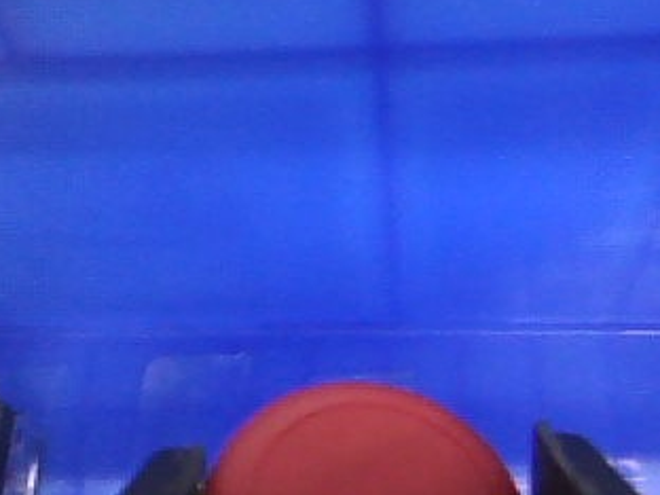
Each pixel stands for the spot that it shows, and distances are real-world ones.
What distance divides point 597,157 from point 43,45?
0.389ft

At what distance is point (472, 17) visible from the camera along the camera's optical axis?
19.2 centimetres

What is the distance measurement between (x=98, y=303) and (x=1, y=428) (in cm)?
4.5

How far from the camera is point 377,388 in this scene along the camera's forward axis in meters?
0.11

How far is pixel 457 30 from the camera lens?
194 mm

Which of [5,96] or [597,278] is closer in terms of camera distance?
[5,96]

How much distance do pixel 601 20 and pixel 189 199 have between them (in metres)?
0.10

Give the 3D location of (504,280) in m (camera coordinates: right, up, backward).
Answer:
(0.047, -0.009, -0.278)

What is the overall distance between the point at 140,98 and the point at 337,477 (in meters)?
0.13

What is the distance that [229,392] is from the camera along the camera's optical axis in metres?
0.31

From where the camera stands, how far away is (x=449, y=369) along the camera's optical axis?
0.30 m

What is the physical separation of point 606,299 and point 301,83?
122 millimetres

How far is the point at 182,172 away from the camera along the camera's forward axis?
0.776 feet

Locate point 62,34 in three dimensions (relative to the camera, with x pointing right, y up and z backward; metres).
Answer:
(-0.050, 0.040, -0.198)

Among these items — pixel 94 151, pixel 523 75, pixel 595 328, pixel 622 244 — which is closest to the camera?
pixel 523 75

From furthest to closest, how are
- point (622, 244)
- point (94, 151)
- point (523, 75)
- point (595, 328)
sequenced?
point (595, 328)
point (622, 244)
point (94, 151)
point (523, 75)

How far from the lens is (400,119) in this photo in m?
0.22

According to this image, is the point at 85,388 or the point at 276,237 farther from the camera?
the point at 85,388

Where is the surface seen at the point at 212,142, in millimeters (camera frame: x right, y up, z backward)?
(-26, 23, -226)

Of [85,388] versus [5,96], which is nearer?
[5,96]

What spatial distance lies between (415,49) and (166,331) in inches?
5.64

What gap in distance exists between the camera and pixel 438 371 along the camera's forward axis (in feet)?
0.99

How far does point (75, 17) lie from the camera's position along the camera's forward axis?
19.4 cm
